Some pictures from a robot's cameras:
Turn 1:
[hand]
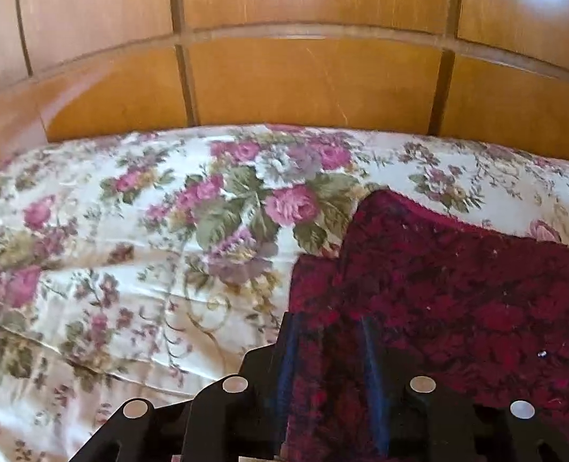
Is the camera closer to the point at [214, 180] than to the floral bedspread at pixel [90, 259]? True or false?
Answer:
False
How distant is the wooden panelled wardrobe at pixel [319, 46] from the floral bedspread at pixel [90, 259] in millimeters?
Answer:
391 mm
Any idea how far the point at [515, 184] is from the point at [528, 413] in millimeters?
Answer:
They're about 353 mm apart.
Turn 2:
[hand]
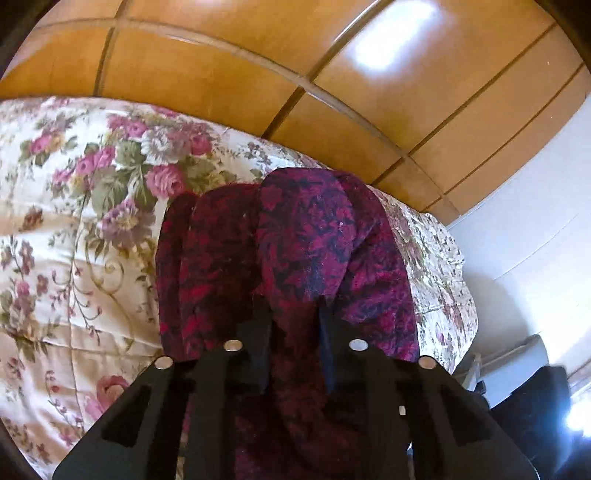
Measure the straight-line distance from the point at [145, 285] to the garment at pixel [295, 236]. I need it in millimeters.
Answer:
I'd say 148 mm.
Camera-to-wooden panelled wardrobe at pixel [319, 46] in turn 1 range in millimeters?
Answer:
The wooden panelled wardrobe at pixel [319, 46] in turn 1 sits about 409 mm away.
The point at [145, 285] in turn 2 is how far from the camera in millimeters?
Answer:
It's about 171 mm away.
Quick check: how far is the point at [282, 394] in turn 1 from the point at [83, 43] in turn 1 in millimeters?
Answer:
Roughly 631 mm in a straight line.
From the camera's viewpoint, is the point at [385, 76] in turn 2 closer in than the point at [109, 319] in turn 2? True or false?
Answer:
False
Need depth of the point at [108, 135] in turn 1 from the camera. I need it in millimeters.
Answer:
I'd estimate 548 mm.
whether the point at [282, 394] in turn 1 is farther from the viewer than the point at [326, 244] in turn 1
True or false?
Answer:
False
